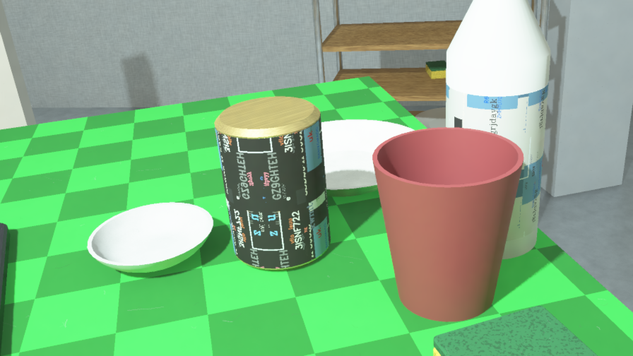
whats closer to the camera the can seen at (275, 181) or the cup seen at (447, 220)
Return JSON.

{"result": "cup"}

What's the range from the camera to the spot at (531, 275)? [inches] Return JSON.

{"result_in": 17.3}

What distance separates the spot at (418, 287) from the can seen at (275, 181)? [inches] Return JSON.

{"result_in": 4.6}

